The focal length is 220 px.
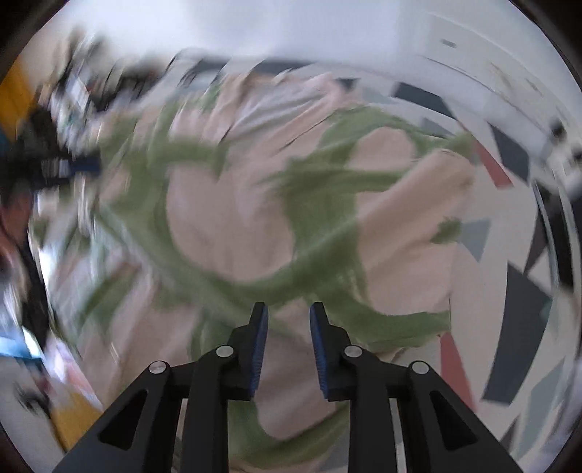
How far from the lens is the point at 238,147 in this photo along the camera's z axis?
0.691ft

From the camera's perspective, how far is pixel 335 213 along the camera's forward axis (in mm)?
166

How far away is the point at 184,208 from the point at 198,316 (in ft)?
0.323

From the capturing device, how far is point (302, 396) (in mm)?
125

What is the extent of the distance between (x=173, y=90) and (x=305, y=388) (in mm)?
516

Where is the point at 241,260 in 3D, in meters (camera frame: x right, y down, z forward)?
(-0.034, 0.007, 0.162)

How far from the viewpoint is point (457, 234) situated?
156 mm

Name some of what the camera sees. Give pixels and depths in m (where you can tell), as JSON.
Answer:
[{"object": "tabletop", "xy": [516, 290]}, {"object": "sleeve", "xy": [429, 189], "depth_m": 0.155}]

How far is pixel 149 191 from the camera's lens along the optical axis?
20.1cm

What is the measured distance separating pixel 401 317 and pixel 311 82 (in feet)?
1.015

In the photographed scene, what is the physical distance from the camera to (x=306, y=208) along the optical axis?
0.173 meters

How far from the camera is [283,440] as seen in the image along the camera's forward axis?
112 mm

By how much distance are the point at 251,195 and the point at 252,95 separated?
183mm

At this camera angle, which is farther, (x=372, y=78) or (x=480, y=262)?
(x=372, y=78)

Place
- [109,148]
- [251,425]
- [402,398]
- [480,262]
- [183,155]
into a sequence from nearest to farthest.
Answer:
1. [402,398]
2. [251,425]
3. [480,262]
4. [183,155]
5. [109,148]

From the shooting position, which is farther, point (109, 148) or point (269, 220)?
point (109, 148)

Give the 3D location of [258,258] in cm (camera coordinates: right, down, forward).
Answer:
(-2.1, 0.6, 16.1)

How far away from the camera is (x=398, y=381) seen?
2.49 inches
